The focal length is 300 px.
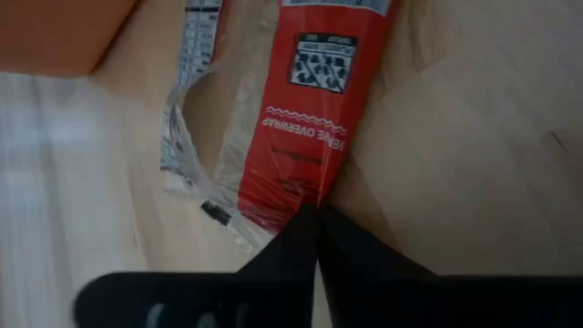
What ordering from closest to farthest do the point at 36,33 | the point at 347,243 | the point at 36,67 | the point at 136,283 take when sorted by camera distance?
the point at 136,283 < the point at 347,243 < the point at 36,33 < the point at 36,67

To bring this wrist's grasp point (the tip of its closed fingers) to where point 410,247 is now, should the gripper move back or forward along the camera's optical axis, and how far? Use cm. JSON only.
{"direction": "back", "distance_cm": 2.1}

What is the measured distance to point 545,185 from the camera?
70 millimetres

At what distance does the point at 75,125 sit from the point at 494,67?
28.0cm

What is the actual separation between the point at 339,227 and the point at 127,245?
15.2 centimetres

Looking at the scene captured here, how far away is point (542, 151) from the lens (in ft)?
0.234

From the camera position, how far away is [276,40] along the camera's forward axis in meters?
0.108

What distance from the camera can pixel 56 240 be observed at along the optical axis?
244 mm

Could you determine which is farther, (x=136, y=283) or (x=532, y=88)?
(x=532, y=88)

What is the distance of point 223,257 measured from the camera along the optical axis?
130mm

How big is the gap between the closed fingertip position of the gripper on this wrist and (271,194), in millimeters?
20

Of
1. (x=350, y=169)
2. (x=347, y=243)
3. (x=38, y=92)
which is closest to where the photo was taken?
(x=347, y=243)

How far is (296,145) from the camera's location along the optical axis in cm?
10.4

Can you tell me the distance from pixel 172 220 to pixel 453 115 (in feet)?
0.444

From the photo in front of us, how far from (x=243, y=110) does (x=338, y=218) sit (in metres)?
0.064

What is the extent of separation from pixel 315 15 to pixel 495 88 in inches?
2.35

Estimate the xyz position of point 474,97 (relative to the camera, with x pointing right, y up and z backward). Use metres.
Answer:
(0.049, 0.019, -0.080)

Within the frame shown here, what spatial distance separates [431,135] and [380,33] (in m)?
0.036

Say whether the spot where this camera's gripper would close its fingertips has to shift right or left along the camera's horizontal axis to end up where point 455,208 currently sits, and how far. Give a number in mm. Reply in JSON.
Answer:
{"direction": "right", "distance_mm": 35}

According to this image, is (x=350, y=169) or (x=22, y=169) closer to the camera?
(x=350, y=169)

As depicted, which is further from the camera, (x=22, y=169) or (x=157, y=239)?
(x=22, y=169)

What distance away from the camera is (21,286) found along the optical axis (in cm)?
28.6

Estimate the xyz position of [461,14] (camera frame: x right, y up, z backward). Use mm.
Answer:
(47, 43, -82)

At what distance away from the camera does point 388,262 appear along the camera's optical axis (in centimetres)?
6.2

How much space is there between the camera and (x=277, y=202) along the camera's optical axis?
0.109 metres

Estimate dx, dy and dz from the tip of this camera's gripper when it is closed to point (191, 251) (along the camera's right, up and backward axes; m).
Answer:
(-0.059, -0.022, -0.032)

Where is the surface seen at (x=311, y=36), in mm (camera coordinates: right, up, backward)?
(6, 44, -101)
